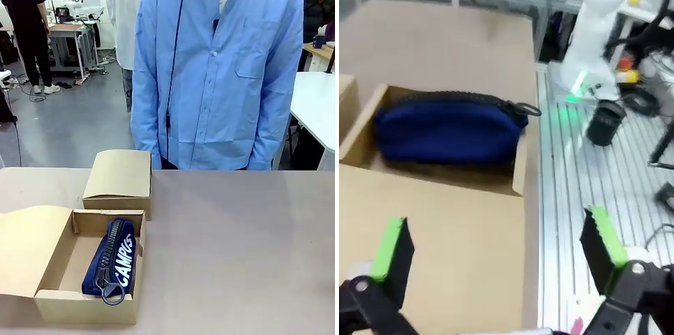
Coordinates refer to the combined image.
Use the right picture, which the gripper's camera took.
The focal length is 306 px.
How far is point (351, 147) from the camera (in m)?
0.38
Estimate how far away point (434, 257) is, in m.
0.28
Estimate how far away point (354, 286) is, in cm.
8.8
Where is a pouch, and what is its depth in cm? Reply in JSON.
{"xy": [449, 129], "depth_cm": 42.5}
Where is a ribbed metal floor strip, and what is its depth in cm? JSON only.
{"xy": [582, 181], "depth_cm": 68.3}
